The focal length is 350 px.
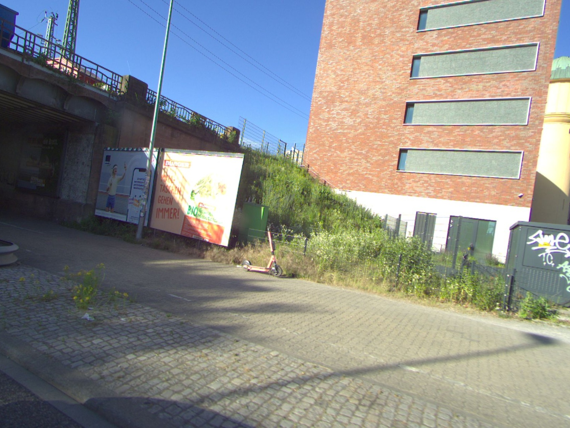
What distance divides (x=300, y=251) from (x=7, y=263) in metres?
6.60

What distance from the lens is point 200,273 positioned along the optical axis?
7909 mm

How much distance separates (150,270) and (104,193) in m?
8.00

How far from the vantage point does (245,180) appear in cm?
1836

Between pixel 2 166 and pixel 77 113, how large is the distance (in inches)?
318

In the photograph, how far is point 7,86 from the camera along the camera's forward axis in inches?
469

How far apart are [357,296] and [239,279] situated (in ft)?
8.44

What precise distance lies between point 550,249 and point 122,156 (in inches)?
545

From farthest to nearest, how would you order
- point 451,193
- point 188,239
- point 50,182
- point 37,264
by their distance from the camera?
point 451,193, point 50,182, point 188,239, point 37,264

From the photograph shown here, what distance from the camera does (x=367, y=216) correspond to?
19425 mm

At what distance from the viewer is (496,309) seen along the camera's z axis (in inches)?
282

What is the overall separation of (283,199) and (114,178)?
23.5 ft

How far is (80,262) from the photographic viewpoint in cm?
752

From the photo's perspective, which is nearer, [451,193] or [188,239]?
[188,239]

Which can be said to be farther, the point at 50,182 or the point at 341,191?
the point at 341,191

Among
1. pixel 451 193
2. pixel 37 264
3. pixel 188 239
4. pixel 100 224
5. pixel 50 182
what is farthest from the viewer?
pixel 451 193

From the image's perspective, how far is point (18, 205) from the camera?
1698 cm

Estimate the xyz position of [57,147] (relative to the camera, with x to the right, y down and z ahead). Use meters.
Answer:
(-10.16, -2.87, 15.64)

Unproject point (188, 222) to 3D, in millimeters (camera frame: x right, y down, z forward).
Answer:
(-3096, 247, 11241)

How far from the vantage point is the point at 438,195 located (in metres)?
22.4

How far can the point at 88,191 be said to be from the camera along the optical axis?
569 inches

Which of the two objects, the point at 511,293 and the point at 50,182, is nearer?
the point at 511,293

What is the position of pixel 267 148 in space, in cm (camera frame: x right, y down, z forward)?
(-142, -516, 2893)
